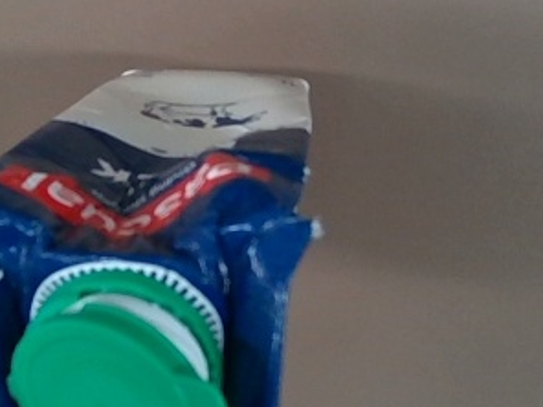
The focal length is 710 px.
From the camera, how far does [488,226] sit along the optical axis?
40.5 centimetres

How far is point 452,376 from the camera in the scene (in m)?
0.448

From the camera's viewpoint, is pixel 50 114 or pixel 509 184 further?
pixel 509 184

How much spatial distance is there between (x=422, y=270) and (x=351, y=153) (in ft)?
0.276

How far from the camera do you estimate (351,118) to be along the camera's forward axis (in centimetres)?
37.1

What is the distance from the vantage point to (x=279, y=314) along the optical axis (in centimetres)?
11.2

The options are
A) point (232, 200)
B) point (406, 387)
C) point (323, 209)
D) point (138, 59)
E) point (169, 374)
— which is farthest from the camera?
point (406, 387)

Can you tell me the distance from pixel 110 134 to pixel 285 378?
307 millimetres

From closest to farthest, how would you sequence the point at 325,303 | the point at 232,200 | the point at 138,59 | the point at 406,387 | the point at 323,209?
the point at 232,200
the point at 138,59
the point at 323,209
the point at 325,303
the point at 406,387

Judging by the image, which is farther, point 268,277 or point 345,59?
point 345,59

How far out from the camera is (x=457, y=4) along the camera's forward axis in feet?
1.153

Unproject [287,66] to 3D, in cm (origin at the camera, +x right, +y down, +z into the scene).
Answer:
(0.7, -6.9, 35.6)

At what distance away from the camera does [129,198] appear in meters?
0.130

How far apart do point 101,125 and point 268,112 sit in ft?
0.187

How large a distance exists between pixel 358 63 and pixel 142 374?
284 mm

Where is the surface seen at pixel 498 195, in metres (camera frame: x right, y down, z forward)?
(0.119, -0.005, 0.398)

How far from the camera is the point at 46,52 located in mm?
342

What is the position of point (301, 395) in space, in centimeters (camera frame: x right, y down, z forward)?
(1.7, 11.7, 44.6)

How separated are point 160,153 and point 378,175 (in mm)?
243

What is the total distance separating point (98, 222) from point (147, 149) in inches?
1.67

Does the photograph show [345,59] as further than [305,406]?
No

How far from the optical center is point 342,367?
0.439m

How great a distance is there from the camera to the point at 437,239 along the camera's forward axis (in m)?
0.406
